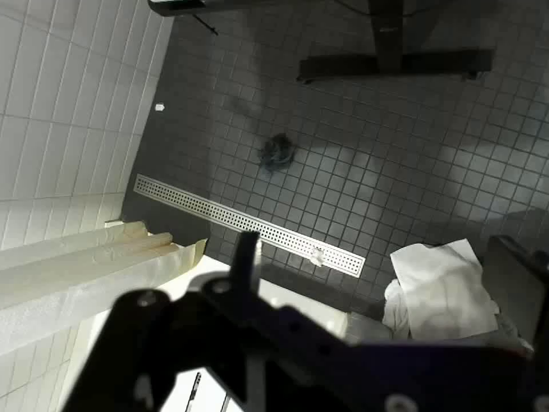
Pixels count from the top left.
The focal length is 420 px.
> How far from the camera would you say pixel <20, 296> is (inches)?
About 37.0 in.
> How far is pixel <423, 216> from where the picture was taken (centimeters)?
About 145.2 cm.
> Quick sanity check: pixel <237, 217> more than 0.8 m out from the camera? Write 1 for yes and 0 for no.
1
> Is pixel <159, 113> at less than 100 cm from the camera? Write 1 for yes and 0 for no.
0
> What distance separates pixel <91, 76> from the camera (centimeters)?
About 134.0 cm.
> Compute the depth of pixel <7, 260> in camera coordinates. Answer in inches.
About 44.0 in.
